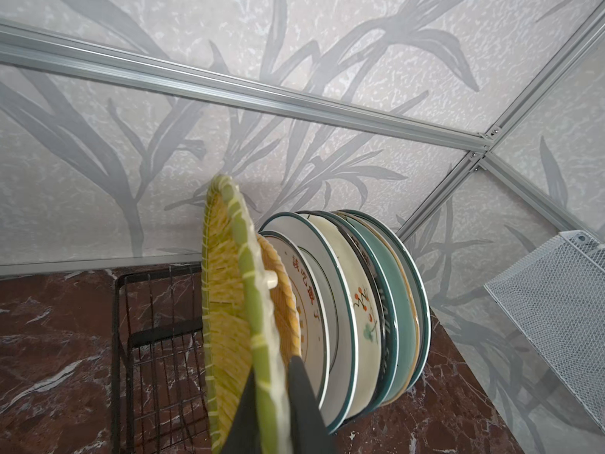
[INFO] the spot at pixel column 76, row 293 vs the spot at pixel column 40, row 65 nearer: The spot at pixel column 40, row 65
[INFO] farthest of the spot at pixel column 97, row 144 and the spot at pixel column 247, row 178: The spot at pixel column 247, row 178
[INFO] the spot at pixel column 450, row 266 camera depth: 81 cm
